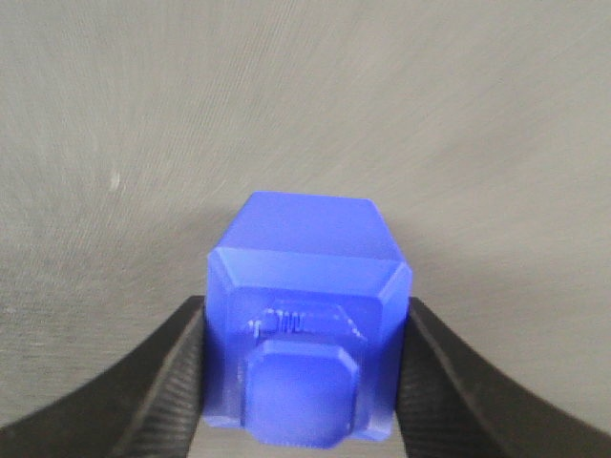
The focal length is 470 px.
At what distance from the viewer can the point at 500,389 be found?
78 mm

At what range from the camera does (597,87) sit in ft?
0.80

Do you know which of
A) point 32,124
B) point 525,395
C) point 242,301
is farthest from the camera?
point 32,124

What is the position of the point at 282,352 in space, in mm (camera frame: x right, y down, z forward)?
(-5, 31, 104)

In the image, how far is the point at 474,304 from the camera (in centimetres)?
24.5

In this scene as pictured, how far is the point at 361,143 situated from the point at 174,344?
16.9 centimetres

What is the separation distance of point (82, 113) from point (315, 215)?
14.0 centimetres

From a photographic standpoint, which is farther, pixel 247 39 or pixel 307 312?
pixel 247 39

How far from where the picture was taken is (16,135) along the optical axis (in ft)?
0.76

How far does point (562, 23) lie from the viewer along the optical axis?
24.2cm

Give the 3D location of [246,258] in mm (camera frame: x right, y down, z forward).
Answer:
(-14, 11, 113)

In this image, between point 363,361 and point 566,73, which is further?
point 566,73

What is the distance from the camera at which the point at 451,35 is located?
0.785ft

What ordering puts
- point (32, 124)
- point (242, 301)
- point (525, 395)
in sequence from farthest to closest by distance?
point (32, 124), point (242, 301), point (525, 395)

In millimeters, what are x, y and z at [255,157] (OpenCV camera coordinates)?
(-26, -28, 237)

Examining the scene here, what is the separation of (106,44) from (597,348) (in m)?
0.29

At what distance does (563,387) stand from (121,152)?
25.5 cm

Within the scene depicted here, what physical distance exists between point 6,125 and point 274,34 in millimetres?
138

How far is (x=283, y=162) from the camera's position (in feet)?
0.78

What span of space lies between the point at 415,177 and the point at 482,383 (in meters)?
0.17

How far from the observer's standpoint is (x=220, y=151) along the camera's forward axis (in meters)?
0.24

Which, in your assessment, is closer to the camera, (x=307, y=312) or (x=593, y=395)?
(x=307, y=312)

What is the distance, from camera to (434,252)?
24.3cm
